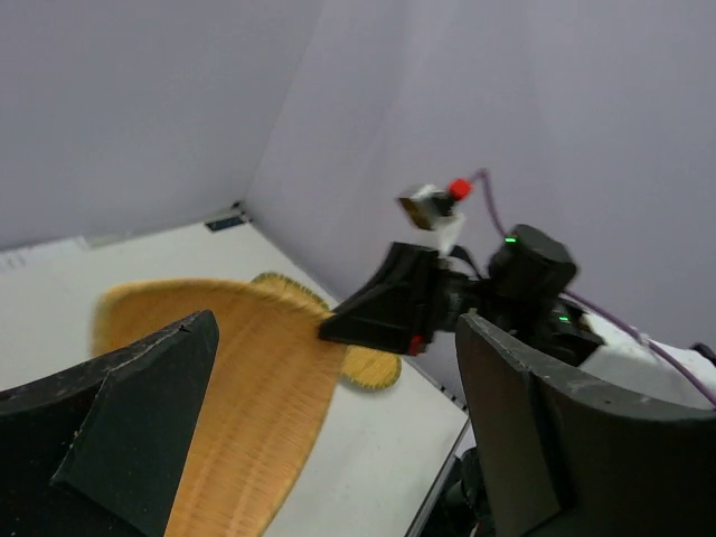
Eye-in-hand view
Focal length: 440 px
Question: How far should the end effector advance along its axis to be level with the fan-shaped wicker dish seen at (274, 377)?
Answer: Around 8.4 cm to go.

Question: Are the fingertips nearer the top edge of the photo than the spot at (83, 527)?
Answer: Yes.

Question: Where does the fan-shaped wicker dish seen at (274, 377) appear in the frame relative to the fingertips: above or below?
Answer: In the frame, the fan-shaped wicker dish seen at (274, 377) is below the fingertips.

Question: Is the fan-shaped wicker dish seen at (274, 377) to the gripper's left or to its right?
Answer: Left, judging by the image.

